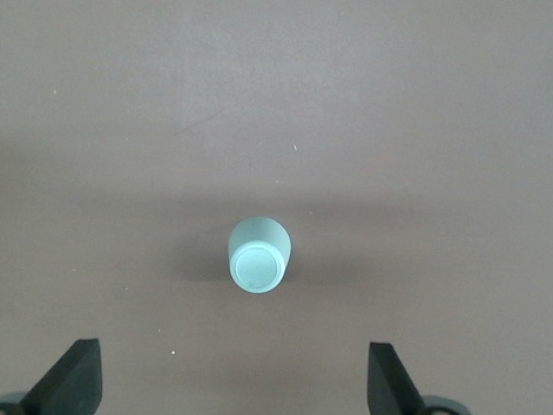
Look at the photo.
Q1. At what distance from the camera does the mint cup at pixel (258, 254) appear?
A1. 47.0 cm.

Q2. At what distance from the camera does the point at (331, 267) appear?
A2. 56.0 cm.

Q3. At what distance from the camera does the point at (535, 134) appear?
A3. 53.0 cm.

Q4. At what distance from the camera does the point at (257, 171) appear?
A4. 53.6 cm.

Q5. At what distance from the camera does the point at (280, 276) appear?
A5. 47.8 cm.

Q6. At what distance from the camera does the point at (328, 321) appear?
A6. 57.3 cm.

